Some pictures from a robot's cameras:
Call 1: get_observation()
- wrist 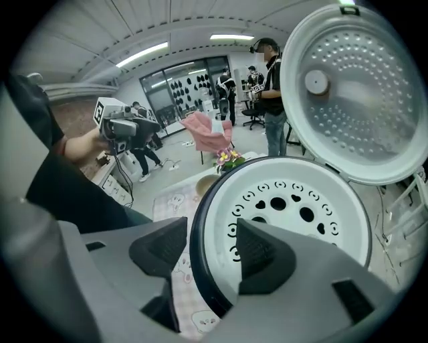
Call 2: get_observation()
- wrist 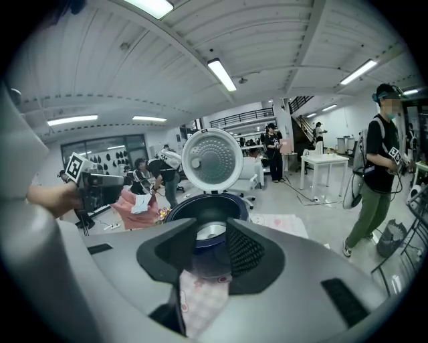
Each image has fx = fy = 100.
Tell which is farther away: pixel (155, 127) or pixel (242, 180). pixel (155, 127)
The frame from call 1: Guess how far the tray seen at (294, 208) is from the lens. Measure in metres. 0.13
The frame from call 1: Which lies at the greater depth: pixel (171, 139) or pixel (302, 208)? pixel (171, 139)
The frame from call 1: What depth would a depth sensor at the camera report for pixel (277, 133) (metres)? 1.05
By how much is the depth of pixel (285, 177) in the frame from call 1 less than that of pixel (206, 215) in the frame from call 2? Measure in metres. 0.25
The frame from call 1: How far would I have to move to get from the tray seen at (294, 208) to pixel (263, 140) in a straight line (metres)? 2.20
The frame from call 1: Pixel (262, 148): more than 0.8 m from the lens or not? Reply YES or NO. YES
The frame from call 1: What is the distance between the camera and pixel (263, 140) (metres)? 2.00
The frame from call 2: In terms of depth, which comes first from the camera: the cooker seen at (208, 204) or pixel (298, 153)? cooker seen at (208, 204)
